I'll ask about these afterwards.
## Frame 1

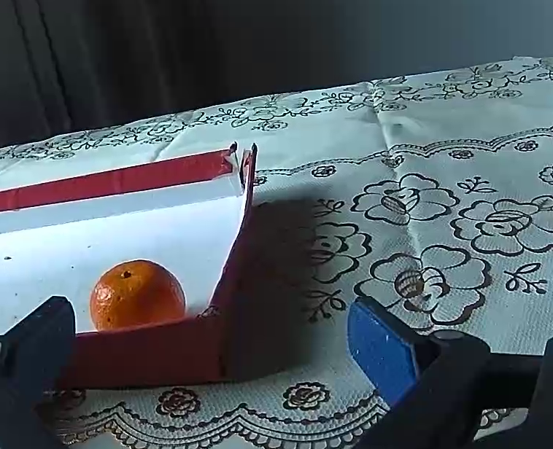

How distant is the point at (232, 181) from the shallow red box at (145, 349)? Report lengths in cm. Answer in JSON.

{"answer_cm": 18.5}

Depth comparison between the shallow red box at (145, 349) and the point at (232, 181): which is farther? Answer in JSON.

{"answer": "point at (232, 181)"}

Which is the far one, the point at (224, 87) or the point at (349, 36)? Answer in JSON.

{"answer": "point at (224, 87)"}

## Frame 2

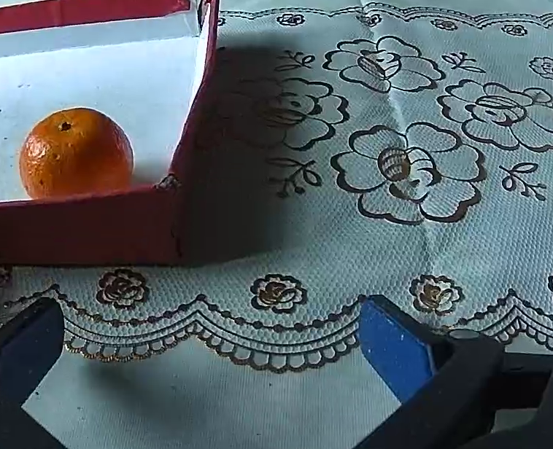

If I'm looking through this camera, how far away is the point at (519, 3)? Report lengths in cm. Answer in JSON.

{"answer_cm": 37.1}

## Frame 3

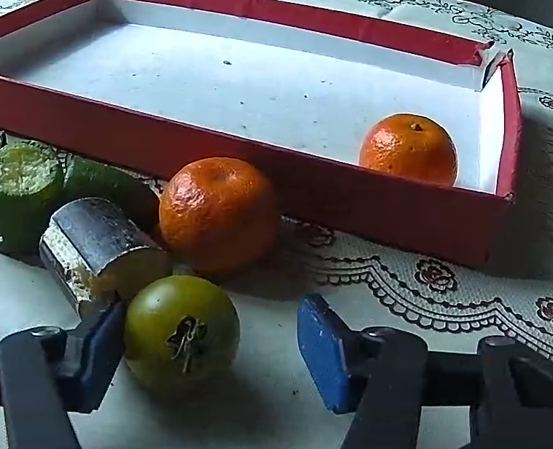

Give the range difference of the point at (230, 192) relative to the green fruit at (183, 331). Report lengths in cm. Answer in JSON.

{"answer_cm": 6.3}

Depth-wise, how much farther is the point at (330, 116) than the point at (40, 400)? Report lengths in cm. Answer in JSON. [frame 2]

{"answer_cm": 10.7}

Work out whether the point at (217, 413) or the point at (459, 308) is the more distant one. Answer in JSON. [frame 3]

{"answer": "point at (459, 308)"}

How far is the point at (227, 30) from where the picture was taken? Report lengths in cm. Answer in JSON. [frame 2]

{"answer_cm": 33.4}

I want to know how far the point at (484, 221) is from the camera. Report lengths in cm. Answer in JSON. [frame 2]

{"answer_cm": 19.9}

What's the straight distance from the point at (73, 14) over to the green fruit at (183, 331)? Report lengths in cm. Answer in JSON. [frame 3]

{"answer_cm": 34.2}

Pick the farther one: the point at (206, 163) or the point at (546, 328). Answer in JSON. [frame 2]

{"answer": "point at (206, 163)"}

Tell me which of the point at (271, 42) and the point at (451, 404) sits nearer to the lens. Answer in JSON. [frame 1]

{"answer": "point at (451, 404)"}

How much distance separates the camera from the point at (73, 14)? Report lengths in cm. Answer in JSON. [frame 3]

{"answer_cm": 37.8}

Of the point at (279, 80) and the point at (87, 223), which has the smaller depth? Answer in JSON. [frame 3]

{"answer": "point at (87, 223)"}

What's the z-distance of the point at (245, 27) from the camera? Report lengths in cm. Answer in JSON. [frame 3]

{"answer_cm": 37.5}

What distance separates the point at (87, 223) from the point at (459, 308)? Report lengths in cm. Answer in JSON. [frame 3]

{"answer_cm": 13.7}

